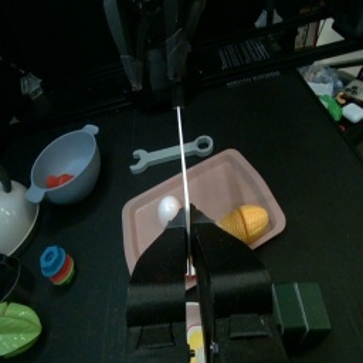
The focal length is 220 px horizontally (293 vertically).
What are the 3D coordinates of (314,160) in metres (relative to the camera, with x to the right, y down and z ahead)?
(0.229, -0.028, 0.384)

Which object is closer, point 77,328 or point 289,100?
point 77,328

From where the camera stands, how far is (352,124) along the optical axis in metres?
0.718

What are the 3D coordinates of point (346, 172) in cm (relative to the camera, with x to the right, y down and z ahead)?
(26.8, -1.3, 35.9)

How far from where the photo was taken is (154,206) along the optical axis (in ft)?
1.252

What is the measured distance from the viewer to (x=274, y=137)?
43.2 centimetres

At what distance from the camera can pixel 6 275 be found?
0.316 meters

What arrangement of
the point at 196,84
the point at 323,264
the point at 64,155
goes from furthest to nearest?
the point at 196,84 > the point at 64,155 > the point at 323,264

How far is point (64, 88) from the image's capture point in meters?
0.675

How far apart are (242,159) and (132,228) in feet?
0.693

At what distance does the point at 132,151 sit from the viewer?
472 mm

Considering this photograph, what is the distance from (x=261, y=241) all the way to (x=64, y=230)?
0.325m

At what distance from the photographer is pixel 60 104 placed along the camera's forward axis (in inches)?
25.19

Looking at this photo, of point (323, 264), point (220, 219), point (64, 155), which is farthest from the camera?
point (64, 155)

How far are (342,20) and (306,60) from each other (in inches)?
7.03

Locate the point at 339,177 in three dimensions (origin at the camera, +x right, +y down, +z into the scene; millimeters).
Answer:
(255, -6, 356)

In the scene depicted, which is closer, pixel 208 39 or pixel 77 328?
pixel 77 328

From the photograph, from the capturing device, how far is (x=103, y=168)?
459 mm

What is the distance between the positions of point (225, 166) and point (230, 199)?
58 mm

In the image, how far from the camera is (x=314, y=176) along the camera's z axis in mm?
366

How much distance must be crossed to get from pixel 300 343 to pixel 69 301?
11.81 inches

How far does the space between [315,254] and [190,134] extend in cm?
28.3
